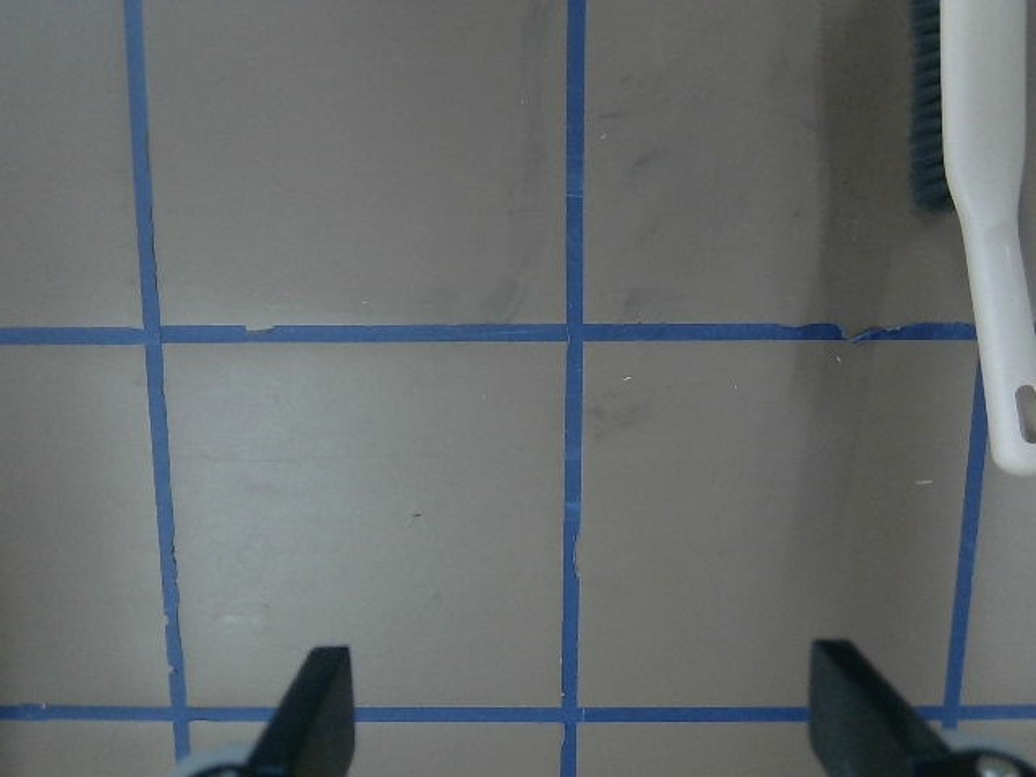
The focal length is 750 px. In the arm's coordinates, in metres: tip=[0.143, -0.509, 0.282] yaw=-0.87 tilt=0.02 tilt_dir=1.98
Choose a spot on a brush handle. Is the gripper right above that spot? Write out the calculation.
Brush handle: at (980, 31)
Going straight down, the gripper lands at: (550, 444)
Gap right in the image ≈ 0.205 m
Gap up in the image ≈ 0.208 m
Image right, in the arm's axes = (cos(yaw), sin(yaw)) = (cos(-0.87), sin(-0.87)) = (0.645, -0.764)
Image up, in the arm's axes = (-sin(yaw), cos(yaw)) = (0.764, 0.645)
Move = gap right × image right + gap up × image up = 0.205 × (0.645, -0.764) + 0.208 × (0.764, 0.645) = (0.291, -0.022) m
New position = tip + move = (0.143, -0.509) + (0.291, -0.022) = (0.434, -0.531) m
Length of the move = √(0.291² + (-0.022)²) = 0.292 m
Lined up (within 0.02 m)? 0.292 ≥ 0.02, so no
